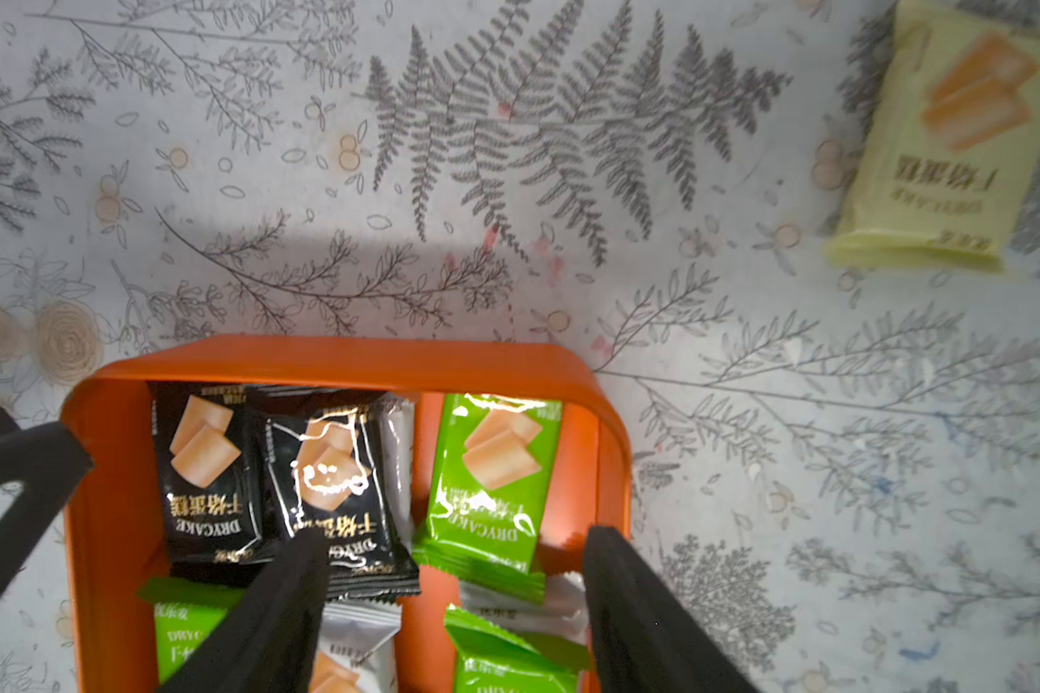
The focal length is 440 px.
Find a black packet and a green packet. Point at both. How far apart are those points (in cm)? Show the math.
Black packet: at (215, 517), depth ≈ 17.0 cm
Green packet: at (499, 435), depth ≈ 16.7 cm
Difference across the image ≈ 11.3 cm
Depth difference = 17.0 - 16.7 = 0.3 cm
Distance = √(difference across the image² + depth difference²) = √(11.3² + 0.3²) = 11.3 cm
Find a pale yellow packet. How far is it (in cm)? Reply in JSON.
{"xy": [975, 77], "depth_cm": 13.9}
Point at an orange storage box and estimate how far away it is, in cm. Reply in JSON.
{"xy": [115, 524], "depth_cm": 16.5}
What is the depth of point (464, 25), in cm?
17.2
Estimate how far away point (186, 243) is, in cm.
19.6
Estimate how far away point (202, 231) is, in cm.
19.5
